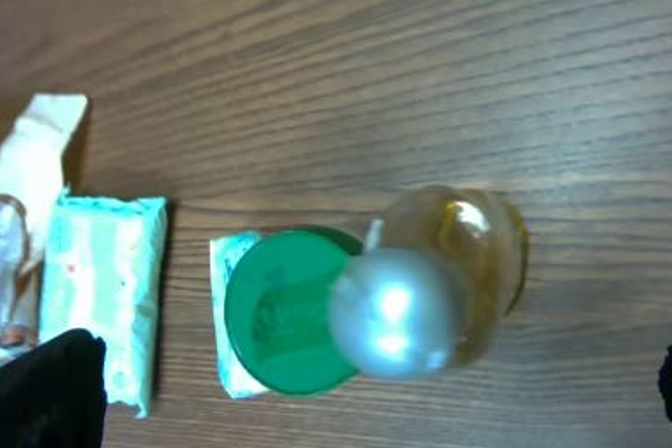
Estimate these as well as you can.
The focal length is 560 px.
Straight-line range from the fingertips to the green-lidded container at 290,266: 0.137 m.
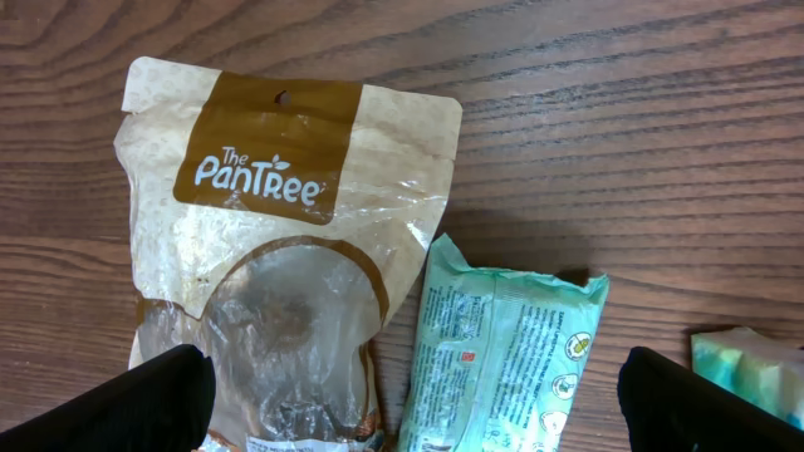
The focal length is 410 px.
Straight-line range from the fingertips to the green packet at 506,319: 0.084 m.
